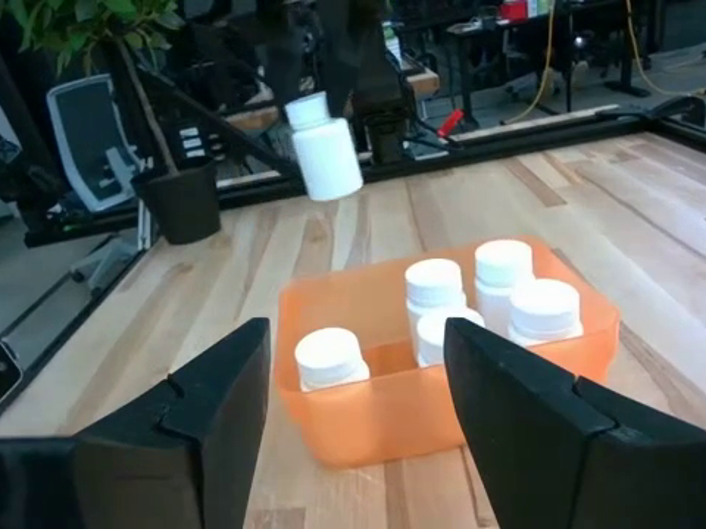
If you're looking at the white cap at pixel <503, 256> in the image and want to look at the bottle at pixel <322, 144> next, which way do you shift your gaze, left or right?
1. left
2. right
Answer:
1
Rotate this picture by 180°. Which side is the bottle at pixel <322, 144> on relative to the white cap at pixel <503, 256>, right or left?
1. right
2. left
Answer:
1
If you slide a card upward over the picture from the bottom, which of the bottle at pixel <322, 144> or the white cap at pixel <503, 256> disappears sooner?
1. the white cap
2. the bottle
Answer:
1
